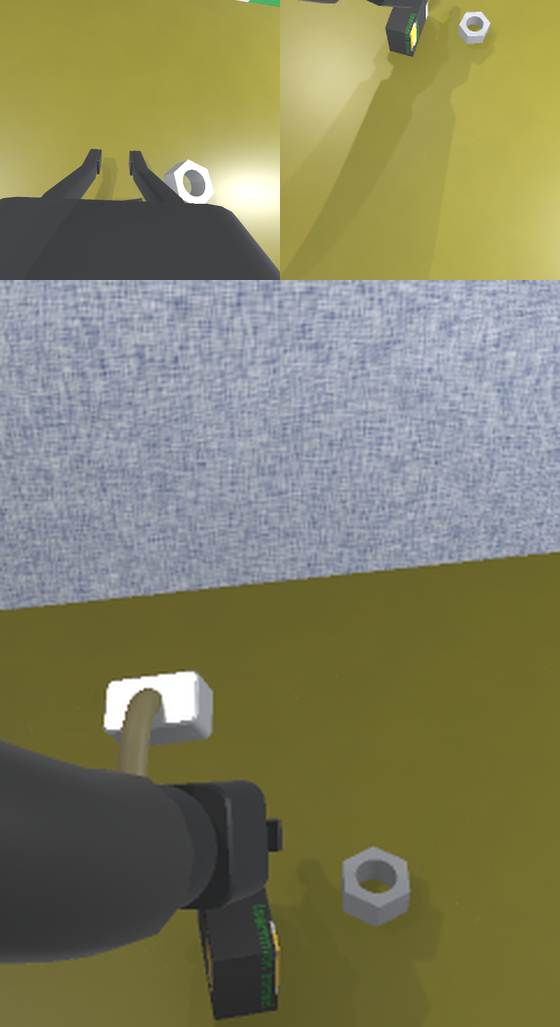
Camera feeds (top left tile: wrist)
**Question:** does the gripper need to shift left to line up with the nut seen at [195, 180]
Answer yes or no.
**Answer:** no

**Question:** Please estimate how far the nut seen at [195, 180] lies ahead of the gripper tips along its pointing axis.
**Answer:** About 29 millimetres.

